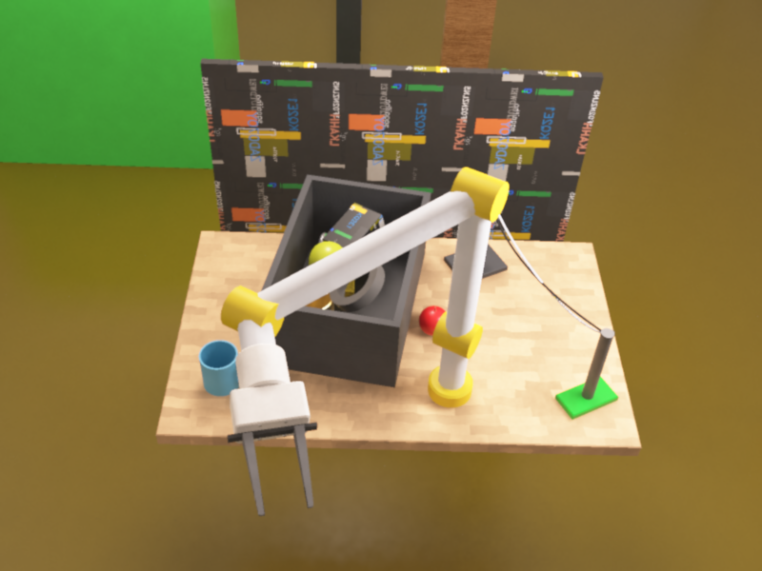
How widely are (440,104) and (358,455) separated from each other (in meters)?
1.00

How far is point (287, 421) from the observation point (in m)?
1.17

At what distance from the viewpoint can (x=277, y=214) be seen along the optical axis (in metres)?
2.26

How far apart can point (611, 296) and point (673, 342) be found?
0.833 feet

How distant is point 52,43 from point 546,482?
211.2cm

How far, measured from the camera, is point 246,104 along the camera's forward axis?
2.02m

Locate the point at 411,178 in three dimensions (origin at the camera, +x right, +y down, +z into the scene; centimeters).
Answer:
(7.6, -26.2, 217.2)

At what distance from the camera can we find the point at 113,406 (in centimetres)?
254.0

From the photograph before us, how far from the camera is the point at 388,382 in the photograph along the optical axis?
1666mm

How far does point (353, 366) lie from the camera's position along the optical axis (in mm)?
1653

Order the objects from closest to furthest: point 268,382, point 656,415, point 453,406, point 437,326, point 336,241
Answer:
point 268,382 < point 437,326 < point 453,406 < point 336,241 < point 656,415

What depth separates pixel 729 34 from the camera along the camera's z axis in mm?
4184

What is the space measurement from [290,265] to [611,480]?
1.19 meters

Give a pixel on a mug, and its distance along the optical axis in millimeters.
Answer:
(218, 359), 1671 millimeters

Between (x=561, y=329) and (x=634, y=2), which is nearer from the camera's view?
(x=561, y=329)

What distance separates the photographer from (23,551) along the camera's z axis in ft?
7.28

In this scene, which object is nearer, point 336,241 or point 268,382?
point 268,382

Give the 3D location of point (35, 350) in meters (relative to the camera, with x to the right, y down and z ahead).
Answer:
(-1.039, 0.196, 2.675)
